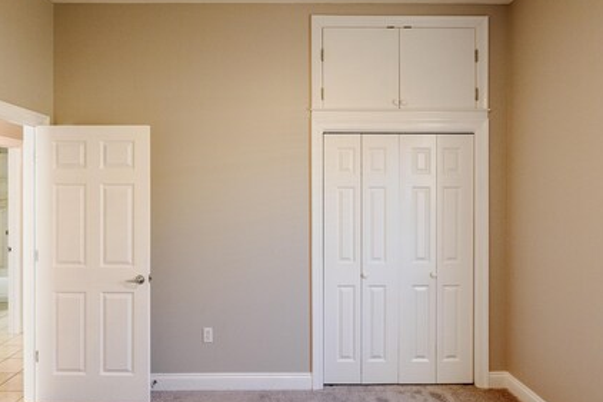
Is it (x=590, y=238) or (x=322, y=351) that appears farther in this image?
(x=322, y=351)

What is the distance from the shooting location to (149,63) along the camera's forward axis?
3.11m

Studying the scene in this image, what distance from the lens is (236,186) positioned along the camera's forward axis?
3136 mm

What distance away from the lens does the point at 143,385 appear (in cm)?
291

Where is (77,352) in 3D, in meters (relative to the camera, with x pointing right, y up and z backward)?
(-1.59, -1.08, -2.92)

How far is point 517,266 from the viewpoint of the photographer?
3.09 meters

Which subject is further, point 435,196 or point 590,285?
point 435,196

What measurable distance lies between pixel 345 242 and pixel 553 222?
1382 mm

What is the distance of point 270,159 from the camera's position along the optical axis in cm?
314

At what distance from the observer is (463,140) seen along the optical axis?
10.5ft

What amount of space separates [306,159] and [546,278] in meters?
1.81

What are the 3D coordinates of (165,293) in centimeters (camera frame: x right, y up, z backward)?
(-104, -70, -312)

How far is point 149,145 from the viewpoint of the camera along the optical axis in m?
2.90

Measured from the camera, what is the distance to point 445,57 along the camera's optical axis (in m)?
3.16

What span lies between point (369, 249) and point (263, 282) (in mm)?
847

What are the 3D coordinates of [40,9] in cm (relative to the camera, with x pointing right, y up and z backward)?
(-188, 138, -293)

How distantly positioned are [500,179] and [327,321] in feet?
5.62

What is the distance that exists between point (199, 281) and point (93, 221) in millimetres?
870

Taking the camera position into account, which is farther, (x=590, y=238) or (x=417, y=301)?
(x=417, y=301)

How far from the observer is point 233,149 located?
313 centimetres

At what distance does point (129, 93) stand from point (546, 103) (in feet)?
9.63
